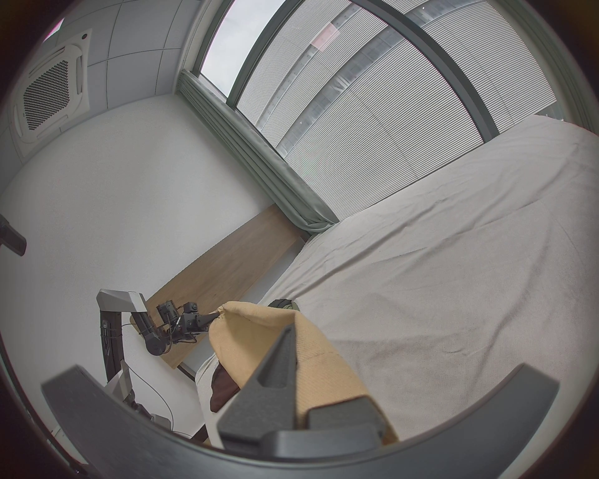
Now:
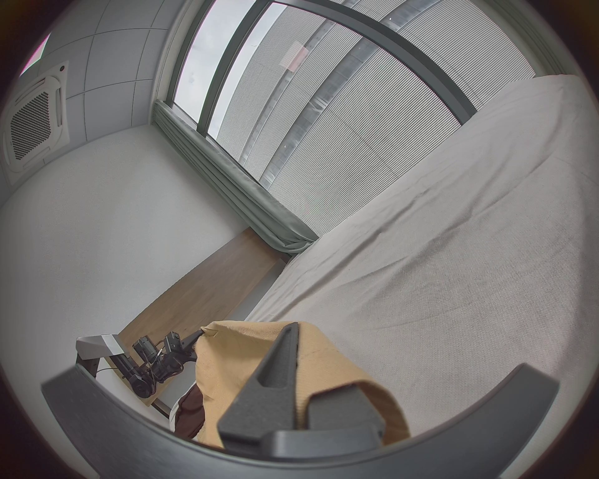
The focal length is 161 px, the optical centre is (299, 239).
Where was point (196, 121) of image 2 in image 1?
[225, 94]
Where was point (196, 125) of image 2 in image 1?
[226, 98]
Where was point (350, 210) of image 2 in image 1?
[372, 200]
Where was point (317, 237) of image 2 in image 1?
[338, 220]
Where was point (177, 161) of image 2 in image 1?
[204, 133]
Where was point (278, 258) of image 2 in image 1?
[298, 235]
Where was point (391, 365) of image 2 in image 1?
[418, 308]
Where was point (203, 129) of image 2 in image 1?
[233, 103]
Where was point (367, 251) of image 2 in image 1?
[394, 239]
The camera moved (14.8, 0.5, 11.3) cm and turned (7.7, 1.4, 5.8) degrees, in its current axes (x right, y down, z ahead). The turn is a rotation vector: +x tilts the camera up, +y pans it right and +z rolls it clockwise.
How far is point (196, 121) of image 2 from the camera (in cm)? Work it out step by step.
Same point in image 1: (225, 94)
Lens distortion: too large to triangulate
Depth: about 134.9 cm
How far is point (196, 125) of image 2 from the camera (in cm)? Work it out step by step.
Same point in image 1: (226, 98)
Lens distortion: too large to triangulate
Depth: about 135.0 cm
